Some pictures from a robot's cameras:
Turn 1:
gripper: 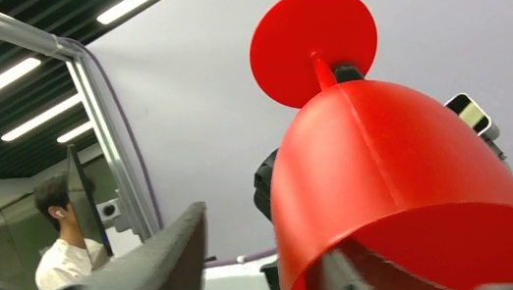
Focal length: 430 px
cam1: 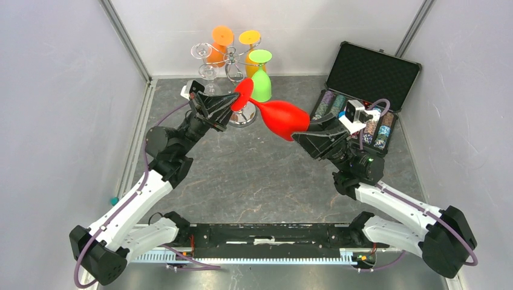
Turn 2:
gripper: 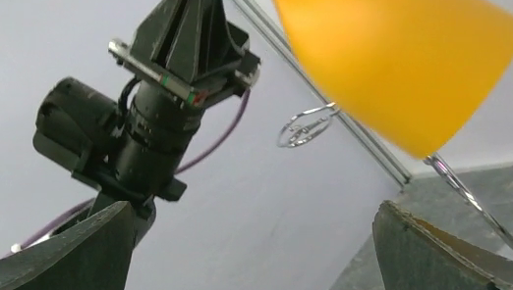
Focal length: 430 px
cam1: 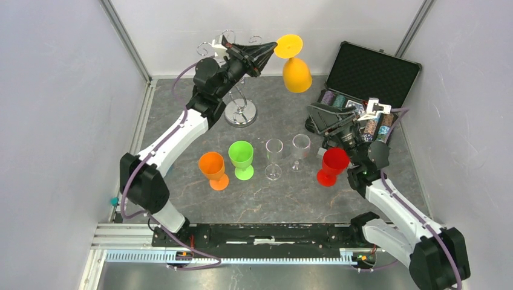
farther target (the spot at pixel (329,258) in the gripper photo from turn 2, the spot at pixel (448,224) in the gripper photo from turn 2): spot at pixel (329,258) in the gripper photo from turn 2
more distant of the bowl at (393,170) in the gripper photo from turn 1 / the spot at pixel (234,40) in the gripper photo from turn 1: spot at pixel (234,40) in the gripper photo from turn 1
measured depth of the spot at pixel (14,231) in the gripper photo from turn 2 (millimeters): 759
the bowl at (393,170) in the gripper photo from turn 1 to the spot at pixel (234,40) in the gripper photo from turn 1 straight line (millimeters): 759
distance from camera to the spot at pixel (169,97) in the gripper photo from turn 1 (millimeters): 872
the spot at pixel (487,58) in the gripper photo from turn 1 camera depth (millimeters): 736
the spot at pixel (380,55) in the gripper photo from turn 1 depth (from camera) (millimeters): 776
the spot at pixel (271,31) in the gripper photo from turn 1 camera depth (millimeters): 271
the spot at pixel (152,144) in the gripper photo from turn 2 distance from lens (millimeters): 344
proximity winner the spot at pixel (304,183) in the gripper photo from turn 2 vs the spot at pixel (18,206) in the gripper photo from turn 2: spot at pixel (18,206) in the gripper photo from turn 2
